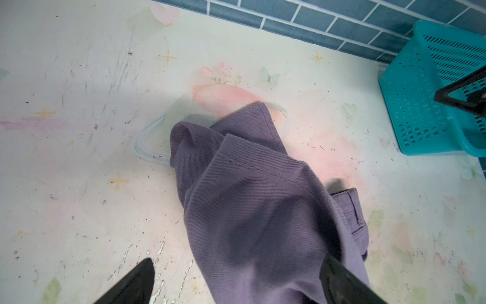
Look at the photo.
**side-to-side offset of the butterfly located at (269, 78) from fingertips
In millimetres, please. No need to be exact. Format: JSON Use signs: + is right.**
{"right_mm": 60}

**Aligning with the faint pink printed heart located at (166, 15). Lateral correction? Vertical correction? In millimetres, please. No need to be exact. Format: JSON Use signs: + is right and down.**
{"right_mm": -137, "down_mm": -168}

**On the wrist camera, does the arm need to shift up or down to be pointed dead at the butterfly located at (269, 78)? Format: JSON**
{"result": "up"}

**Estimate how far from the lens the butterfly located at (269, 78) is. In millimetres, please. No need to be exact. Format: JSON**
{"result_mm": 340}

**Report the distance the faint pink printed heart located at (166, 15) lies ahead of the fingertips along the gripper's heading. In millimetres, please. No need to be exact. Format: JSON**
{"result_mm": 336}

